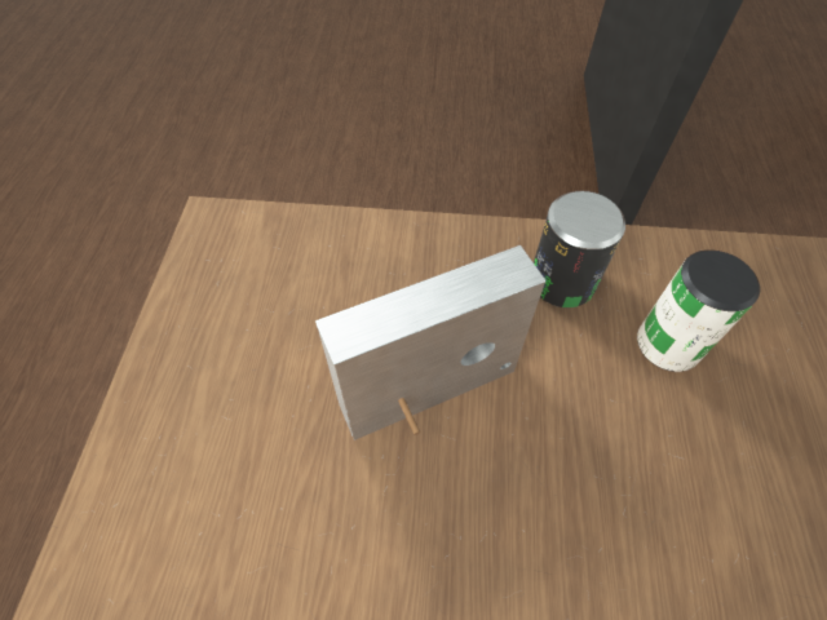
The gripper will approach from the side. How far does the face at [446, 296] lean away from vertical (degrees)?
90°.
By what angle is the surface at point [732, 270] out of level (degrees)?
0°.
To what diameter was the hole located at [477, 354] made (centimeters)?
3.4 centimeters.
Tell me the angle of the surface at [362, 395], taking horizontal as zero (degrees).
90°.
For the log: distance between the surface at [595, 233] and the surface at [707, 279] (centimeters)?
10.4 centimeters.
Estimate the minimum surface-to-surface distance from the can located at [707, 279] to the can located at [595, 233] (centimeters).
5.8 centimeters.
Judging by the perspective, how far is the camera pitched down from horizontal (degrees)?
57°.
